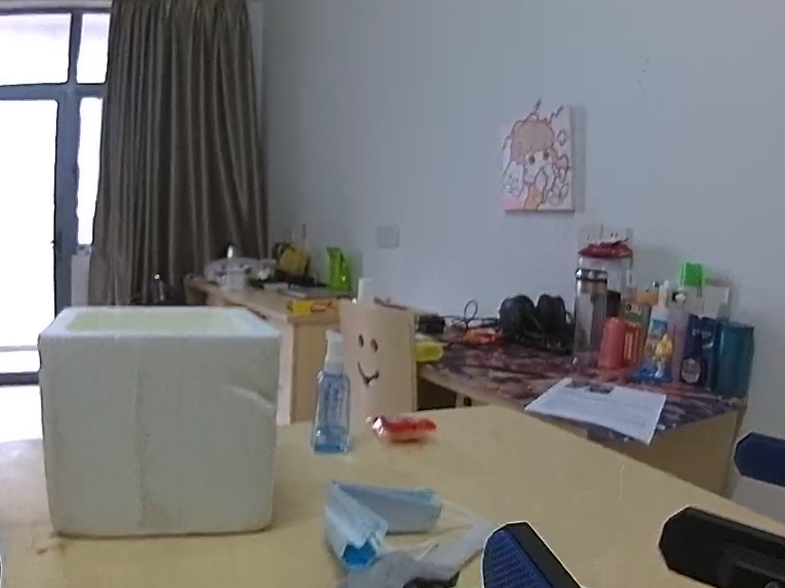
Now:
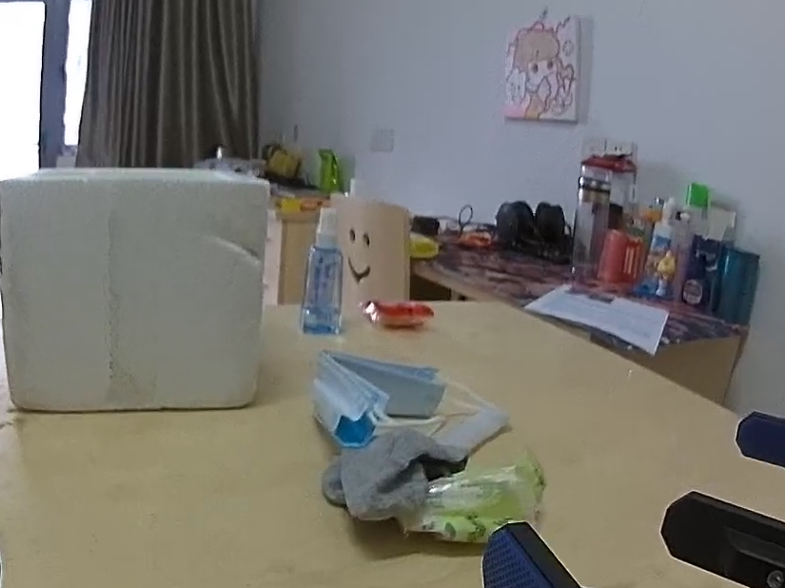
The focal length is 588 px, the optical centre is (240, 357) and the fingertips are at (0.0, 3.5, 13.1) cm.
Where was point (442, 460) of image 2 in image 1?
[434, 579]
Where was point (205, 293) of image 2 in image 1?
[223, 433]
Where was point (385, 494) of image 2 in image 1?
out of view
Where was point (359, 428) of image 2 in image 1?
[362, 553]
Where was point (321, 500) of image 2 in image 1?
out of view
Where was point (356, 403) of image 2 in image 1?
[360, 531]
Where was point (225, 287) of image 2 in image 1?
[241, 428]
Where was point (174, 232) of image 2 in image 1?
[196, 382]
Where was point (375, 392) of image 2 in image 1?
[376, 520]
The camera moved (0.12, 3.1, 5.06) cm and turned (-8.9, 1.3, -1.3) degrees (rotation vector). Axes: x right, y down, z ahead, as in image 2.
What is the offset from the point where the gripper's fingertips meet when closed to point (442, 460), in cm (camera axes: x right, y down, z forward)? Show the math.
In image 1: (434, 579)
Lens distortion: too large to triangulate
Estimated depth: about 28.7 cm
Right of the camera: about 10.4 cm
Down from the camera: about 5.3 cm
Offset = (right, down, depth) - fingertips = (10.4, 5.3, 28.7) - (0.0, 3.5, 13.1) = (10.4, 1.8, 15.6) cm
If I closed now, would that point be between the fingertips? no
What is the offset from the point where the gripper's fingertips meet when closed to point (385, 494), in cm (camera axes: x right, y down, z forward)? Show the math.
In image 1: out of view, so can't triangulate
Estimated depth: about 25.7 cm
Right of the camera: about 6.6 cm
Down from the camera: about 6.2 cm
Offset = (right, down, depth) - fingertips = (6.6, 6.2, 25.7) - (0.0, 3.5, 13.1) = (6.6, 2.7, 12.6) cm
If I closed now, would that point be between the fingertips? no
